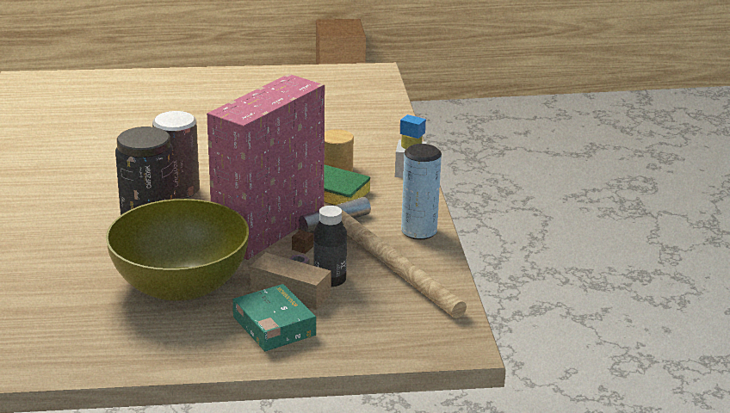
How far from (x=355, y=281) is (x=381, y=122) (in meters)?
0.52

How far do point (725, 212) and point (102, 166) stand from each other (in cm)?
244.3

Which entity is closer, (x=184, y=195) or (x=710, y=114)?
(x=184, y=195)

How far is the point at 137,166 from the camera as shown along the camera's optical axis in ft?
5.81

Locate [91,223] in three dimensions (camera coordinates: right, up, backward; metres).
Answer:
(-0.403, -0.025, -1.843)

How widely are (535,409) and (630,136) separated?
5.361 ft

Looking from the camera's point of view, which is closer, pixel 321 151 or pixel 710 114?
pixel 321 151

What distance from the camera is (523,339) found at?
326.2 cm

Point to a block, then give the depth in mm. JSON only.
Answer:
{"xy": [412, 126], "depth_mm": 1961}

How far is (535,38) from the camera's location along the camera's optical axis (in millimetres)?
4551

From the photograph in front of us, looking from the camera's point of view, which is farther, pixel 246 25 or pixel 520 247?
pixel 246 25

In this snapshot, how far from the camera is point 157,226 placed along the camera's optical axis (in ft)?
5.72

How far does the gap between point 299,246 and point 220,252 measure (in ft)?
0.38

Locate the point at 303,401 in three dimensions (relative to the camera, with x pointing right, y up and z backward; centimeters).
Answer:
(-14.8, -47.0, -301.3)

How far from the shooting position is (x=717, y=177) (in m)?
4.10

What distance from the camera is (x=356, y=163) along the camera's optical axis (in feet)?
6.67

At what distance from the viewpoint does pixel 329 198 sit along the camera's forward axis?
1.91 m

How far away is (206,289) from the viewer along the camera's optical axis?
1627mm

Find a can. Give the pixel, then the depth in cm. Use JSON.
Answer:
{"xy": [182, 150], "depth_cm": 187.2}
